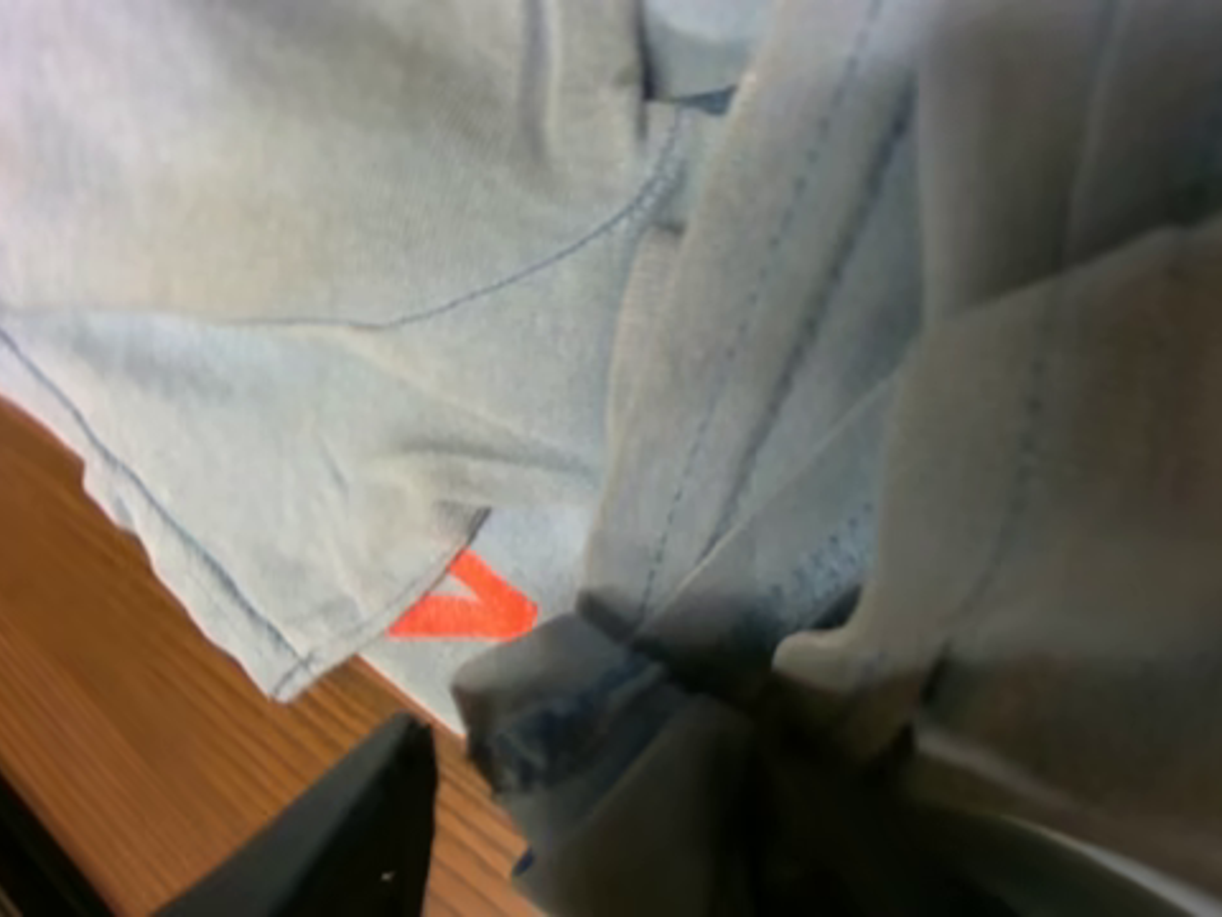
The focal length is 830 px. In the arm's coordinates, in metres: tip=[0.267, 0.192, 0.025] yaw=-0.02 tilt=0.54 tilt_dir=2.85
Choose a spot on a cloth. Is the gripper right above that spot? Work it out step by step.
Cloth: at (976, 653)
Spot straight below the gripper: (584, 758)
Offset right in the picture ~ 0.038 m
Offset up in the picture ~ 0.022 m
Picture right, in the arm's axes = (cos(yaw), sin(yaw)) = (cos(-0.02), sin(-0.02)) = (1.000, -0.020)
Picture up, in the arm's axes = (-sin(yaw), cos(yaw)) = (0.020, 1.000)
Move = offset right * picture right + offset up * picture up = 0.038 * (1.000, -0.020) + 0.022 * (0.020, 1.000) = (0.038, 0.021) m
Target = tip + move = (0.267, 0.192) + (0.038, 0.021) = (0.305, 0.213) m
Length of the move = sqrt(0.038**2 + 0.021**2) = 0.043 m
Lined up (within 0.02 m)? 0.043 >= 0.02, so no
